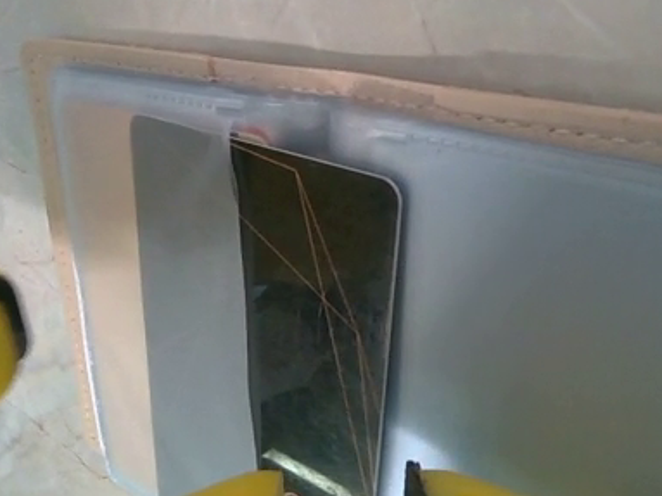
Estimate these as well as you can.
Could you check if point x=519, y=64 is closer to the camera than 5 centimetres? Answer: no
In terms of distance from the camera, does point x=631, y=365 exceed point x=89, y=381? Answer: no
Which is nearer in depth, point x=526, y=64 or point x=78, y=327? Answer: point x=526, y=64
Where along the depth axis is point x=567, y=358, counting from the camera? Answer: 9.0 centimetres
